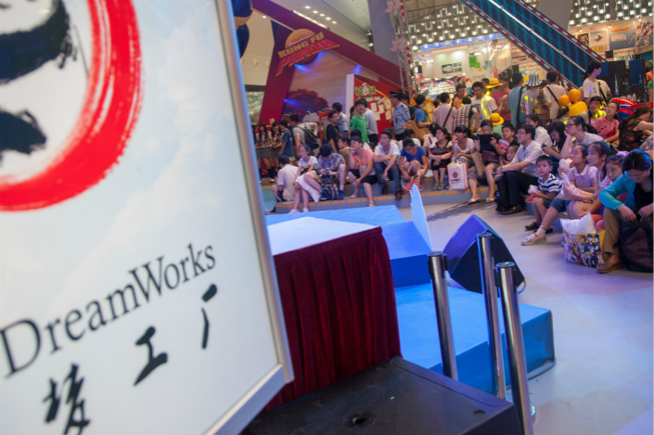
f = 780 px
Of pixel [261, 309] and the red velvet table skirt, the one farther from the camera is the red velvet table skirt.
The estimated depth of pixel [264, 289] from the camera is 334 centimeters.
As the crow flies, pixel [510, 310] to the red velvet table skirt at [337, 311] is 92 centimeters.
The distance between the lens and pixel [118, 201] is 298 centimeters.
Seen from the camera, pixel [510, 310] lies at a depth of 411 centimeters.
